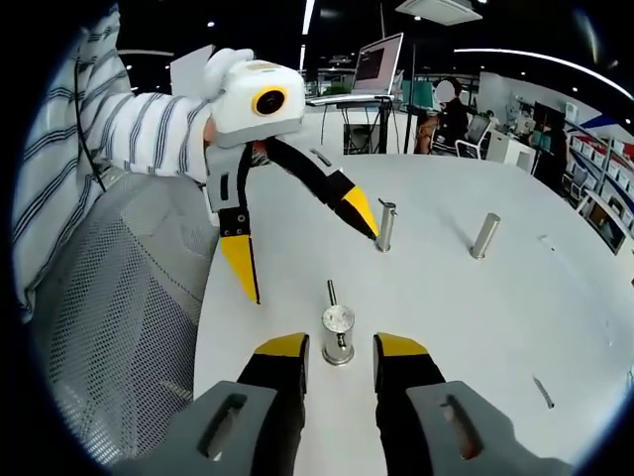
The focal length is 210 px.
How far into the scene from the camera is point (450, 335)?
16.4 centimetres

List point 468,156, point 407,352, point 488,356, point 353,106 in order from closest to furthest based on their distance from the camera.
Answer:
point 407,352
point 488,356
point 353,106
point 468,156

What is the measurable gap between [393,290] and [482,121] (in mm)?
2614

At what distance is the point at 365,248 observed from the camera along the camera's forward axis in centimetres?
26.3

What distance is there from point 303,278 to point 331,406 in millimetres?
138

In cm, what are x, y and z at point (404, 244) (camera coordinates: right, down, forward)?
(9.8, 0.2, 26.8)

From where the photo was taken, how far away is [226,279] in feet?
0.751

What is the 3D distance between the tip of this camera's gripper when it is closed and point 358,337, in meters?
0.057

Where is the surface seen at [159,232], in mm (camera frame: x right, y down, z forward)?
(-232, -14, 216)

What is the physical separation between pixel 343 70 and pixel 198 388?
18.199 ft

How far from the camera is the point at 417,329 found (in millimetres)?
174

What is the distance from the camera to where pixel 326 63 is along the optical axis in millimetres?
3599

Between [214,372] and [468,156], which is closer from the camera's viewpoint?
[214,372]

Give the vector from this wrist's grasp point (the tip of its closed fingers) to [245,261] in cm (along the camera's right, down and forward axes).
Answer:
(-6.3, -4.9, 1.1)

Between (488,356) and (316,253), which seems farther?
(316,253)

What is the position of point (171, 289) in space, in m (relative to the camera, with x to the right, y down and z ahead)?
(-0.198, 0.058, 0.203)

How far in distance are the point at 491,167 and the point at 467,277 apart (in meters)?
0.661

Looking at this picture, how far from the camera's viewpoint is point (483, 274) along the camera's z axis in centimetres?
21.8

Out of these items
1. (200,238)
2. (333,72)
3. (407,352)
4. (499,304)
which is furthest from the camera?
(333,72)

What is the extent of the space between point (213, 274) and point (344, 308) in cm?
19.1

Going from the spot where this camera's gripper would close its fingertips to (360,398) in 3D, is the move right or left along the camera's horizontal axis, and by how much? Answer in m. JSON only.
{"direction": "right", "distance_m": 0.019}

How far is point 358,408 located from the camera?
0.124 m

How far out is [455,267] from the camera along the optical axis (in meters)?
0.231

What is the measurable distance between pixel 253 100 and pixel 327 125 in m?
2.024

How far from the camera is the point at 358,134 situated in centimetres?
232.6

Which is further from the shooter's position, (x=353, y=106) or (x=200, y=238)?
(x=353, y=106)

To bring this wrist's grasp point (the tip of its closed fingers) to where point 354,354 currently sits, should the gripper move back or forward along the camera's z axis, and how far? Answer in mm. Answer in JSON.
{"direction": "forward", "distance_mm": 36}
